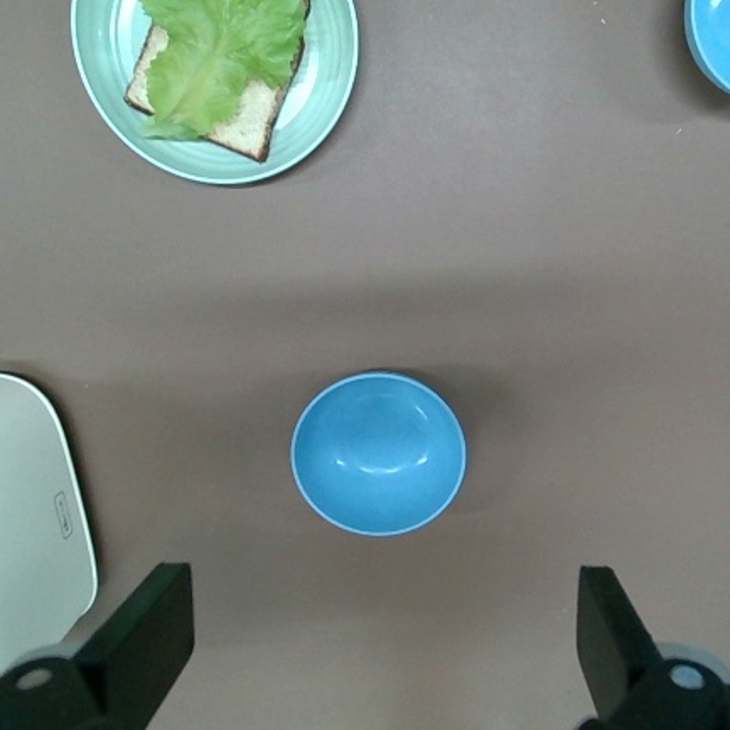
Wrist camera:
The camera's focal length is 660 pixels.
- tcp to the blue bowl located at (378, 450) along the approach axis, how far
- About 15.1 in
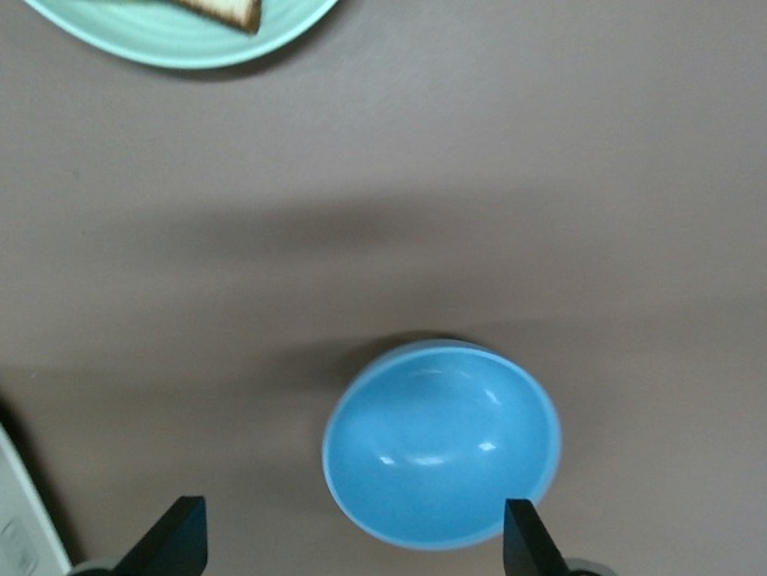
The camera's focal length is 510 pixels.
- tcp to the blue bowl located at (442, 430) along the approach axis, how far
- About 6.6 in
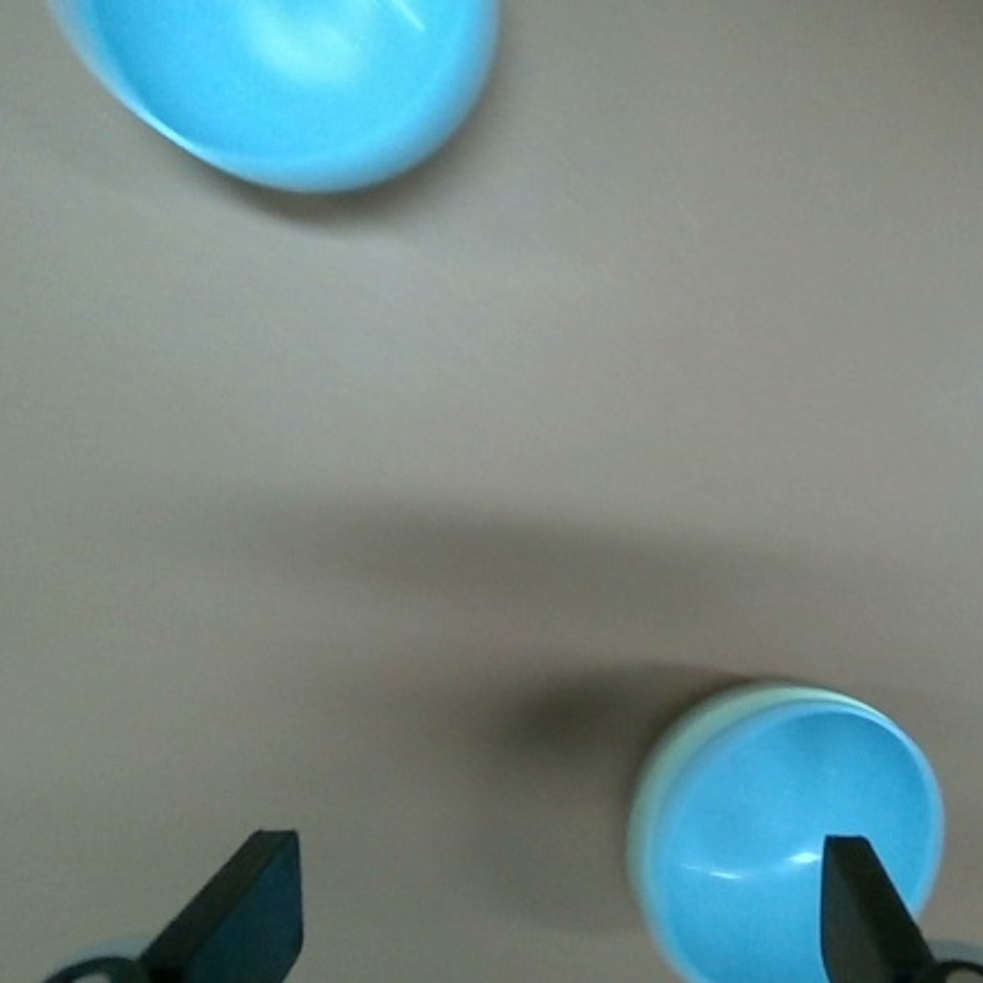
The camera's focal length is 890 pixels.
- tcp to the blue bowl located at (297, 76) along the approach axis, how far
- About 7.3 in
